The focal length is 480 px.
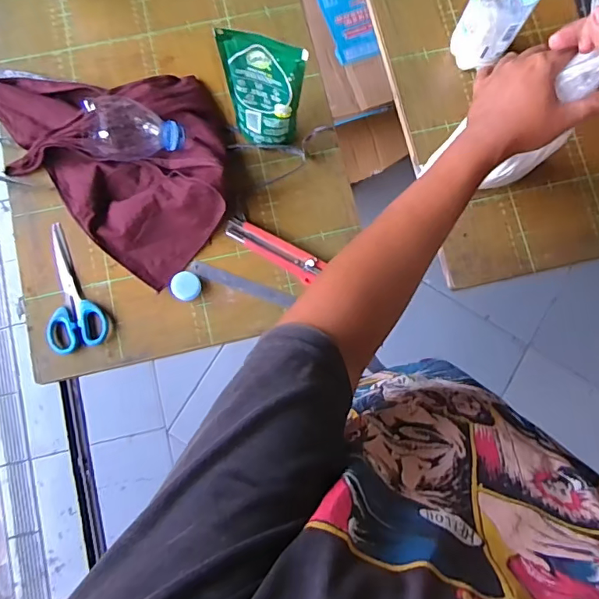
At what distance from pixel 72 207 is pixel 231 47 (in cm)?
25.3

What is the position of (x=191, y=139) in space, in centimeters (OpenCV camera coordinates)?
(-12.6, -18.7, 56.1)

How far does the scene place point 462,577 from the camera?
231 mm

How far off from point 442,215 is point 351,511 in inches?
9.33

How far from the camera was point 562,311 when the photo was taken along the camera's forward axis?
1486mm

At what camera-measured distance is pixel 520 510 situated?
31.4cm

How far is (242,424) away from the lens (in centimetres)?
26.4

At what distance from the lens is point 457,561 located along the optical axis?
0.797 ft

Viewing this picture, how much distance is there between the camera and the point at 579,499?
334 millimetres

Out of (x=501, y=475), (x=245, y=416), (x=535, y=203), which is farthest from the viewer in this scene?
(x=535, y=203)

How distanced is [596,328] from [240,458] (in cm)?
153.0

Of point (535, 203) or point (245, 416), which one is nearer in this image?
point (245, 416)

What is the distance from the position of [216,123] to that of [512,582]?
1.724 feet

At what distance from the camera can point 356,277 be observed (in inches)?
13.41

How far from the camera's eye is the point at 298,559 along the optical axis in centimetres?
21.7

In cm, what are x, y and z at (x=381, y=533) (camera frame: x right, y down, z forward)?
(4.3, 12.3, 25.2)

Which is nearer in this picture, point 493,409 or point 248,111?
point 493,409

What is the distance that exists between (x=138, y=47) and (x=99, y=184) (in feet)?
0.624

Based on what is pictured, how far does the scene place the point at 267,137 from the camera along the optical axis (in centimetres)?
56.2

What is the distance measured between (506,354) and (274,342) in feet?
4.493

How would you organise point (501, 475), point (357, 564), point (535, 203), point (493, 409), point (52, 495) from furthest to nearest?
point (52, 495)
point (535, 203)
point (493, 409)
point (501, 475)
point (357, 564)

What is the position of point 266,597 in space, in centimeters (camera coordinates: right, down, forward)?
(-1.4, 12.4, 20.1)

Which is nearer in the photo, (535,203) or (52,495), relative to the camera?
(535,203)
